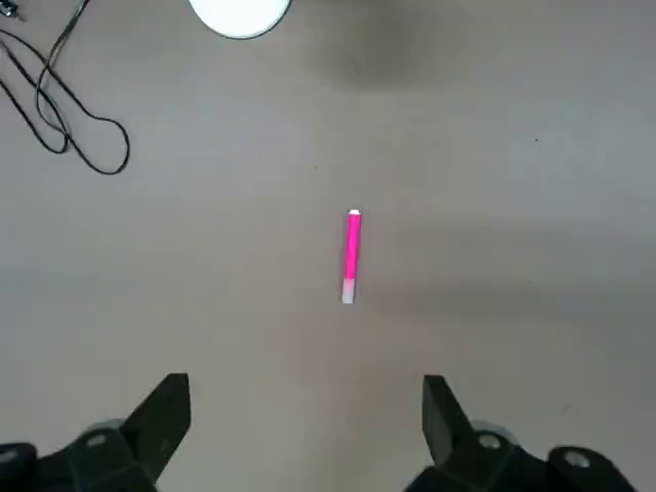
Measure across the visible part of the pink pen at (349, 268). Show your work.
Real span ≈ 13.2 cm
Opposite edges: (347, 302), (355, 210)
Apparent span = √((355 - 347)² + (302 - 210)²) = 92 px
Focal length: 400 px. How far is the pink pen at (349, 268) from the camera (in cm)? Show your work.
Depth = focal length × real span / apparent span = 400 × 13.2 / 92 = 57.4 cm
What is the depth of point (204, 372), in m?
0.609
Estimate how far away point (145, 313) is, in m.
0.597
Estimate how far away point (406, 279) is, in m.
0.572
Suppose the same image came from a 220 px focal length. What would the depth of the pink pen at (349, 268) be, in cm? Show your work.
Depth = focal length × real span / apparent span = 220 × 13.2 / 92 = 31.6 cm
